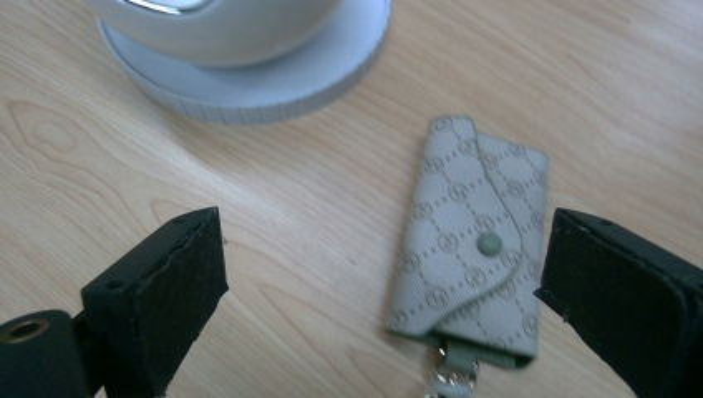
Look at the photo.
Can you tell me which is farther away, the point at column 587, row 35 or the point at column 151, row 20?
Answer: I'd go with the point at column 587, row 35.
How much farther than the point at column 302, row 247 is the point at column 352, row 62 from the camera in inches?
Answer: Approximately 1.0 inches.
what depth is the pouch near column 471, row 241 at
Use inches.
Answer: It's about 6.0 inches away.
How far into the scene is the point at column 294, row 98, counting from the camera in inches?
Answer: It's about 7.3 inches away.
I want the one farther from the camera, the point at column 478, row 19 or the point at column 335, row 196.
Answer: The point at column 478, row 19 is the farther one.
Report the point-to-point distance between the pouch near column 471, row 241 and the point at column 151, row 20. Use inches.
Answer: Somewhere around 5.9 inches.
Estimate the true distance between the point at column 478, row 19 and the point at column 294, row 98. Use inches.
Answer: Close to 5.5 inches.
